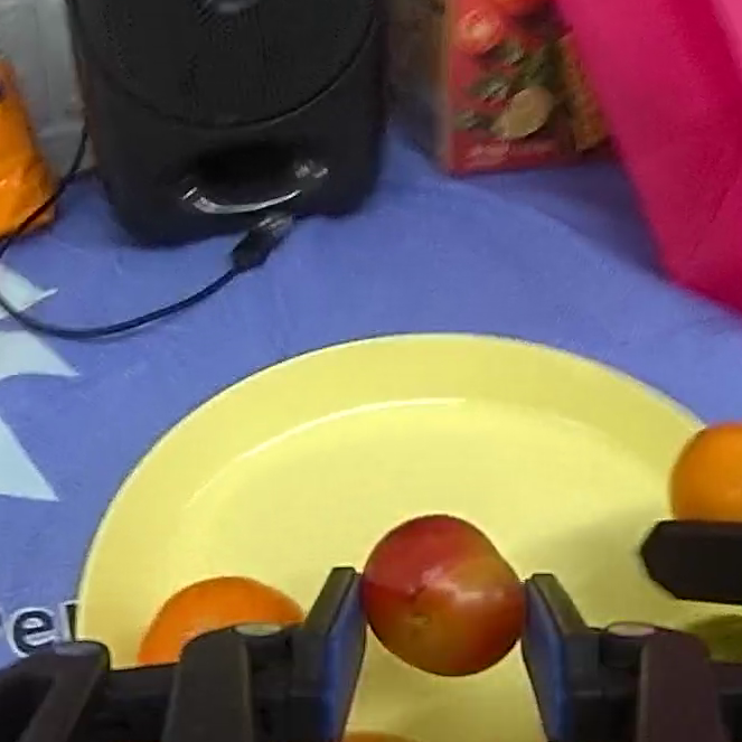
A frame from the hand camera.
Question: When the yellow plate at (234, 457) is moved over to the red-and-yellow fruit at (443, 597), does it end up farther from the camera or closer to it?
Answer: closer

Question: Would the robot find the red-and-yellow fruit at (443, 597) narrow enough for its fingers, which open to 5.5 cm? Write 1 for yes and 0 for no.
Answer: 1

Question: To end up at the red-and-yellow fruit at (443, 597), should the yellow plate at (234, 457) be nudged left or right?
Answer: right

